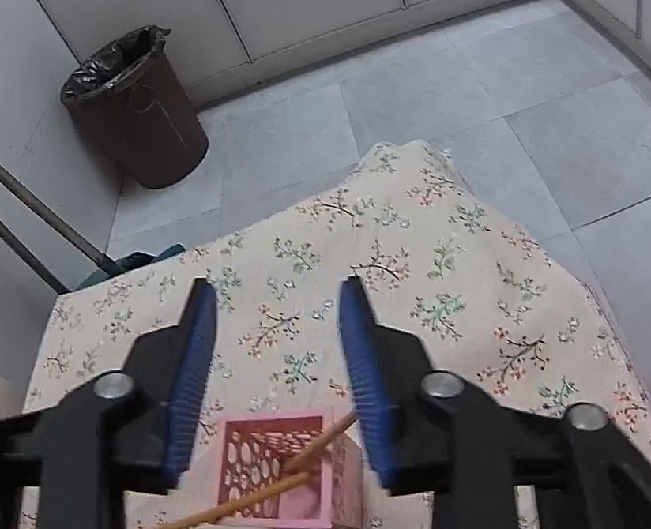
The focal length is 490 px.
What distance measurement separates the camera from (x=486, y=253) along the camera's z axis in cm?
42.7

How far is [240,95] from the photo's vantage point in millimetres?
1193

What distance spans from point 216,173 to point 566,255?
73.7cm

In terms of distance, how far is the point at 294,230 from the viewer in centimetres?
49.3

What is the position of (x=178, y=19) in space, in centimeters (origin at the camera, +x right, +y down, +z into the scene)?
(-33.7, -56.1, 98.6)

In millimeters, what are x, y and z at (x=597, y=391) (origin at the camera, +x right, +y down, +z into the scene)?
(210, 106, 327)

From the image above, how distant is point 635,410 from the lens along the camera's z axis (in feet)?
1.004

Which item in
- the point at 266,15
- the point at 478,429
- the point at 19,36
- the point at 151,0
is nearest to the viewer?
the point at 478,429

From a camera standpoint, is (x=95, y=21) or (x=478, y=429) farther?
(x=95, y=21)

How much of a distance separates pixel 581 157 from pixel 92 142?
1.050 meters

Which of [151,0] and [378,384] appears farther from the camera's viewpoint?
[151,0]

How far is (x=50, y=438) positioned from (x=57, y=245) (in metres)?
0.909

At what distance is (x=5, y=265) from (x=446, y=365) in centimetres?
70.1

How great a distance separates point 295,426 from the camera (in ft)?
1.019

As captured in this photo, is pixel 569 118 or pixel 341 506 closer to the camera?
pixel 341 506

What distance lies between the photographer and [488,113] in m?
0.893

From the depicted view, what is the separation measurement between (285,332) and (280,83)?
2.960 feet

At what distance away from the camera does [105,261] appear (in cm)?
70.3

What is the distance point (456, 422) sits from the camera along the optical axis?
77 mm

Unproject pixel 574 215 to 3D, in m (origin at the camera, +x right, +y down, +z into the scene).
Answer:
(0.403, -0.062, 0.711)

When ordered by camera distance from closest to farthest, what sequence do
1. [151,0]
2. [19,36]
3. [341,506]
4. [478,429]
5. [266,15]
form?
[478,429]
[341,506]
[19,36]
[151,0]
[266,15]

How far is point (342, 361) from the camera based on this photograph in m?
0.408

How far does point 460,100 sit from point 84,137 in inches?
33.35
